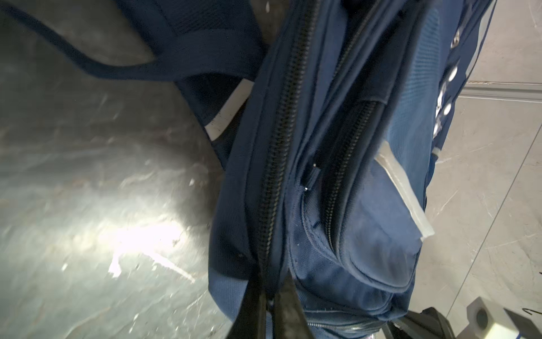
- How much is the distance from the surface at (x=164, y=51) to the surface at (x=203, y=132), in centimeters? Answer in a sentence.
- A straight line from the surface at (x=164, y=51) to the surface at (x=203, y=132) would be 4.4 cm long.
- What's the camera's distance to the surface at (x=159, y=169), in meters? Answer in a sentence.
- Looking through the camera, the surface at (x=159, y=169) is about 0.111 m away.
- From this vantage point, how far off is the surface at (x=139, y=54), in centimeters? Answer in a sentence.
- Relative to the camera, the surface at (x=139, y=54) sits at a depth of 9.0 cm.
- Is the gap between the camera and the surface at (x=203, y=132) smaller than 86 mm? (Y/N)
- N.
